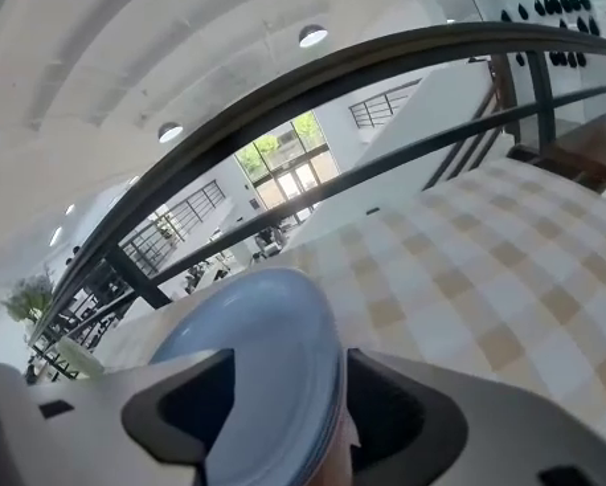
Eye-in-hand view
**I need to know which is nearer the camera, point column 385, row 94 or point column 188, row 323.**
point column 188, row 323

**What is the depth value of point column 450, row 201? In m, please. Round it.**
0.26

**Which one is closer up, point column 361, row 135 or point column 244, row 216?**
point column 361, row 135

